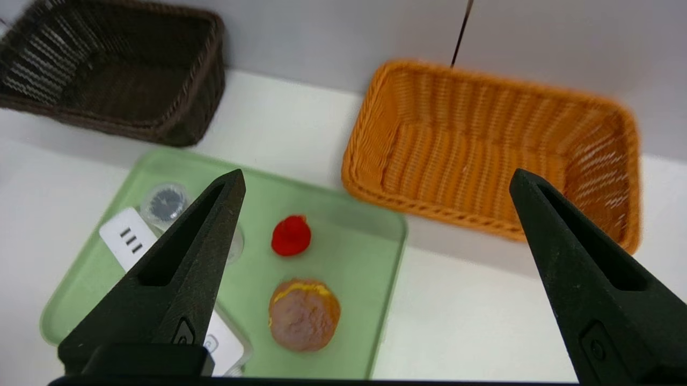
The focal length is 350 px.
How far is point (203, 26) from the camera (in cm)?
47.3
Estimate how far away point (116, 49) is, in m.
0.556
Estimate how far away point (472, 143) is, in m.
0.470
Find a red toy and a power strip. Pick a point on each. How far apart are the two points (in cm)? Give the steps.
Red toy: pixel (292, 235), depth ≈ 40.1 cm
Power strip: pixel (127, 235), depth ≈ 41.2 cm
Offset across the image ≈ 19.8 cm
Depth offset = 41.2 − 40.1 = 1.1 cm
Total distance = √(offset across the image² + depth offset²) = √(19.8² + 1.1²) = 19.8 cm
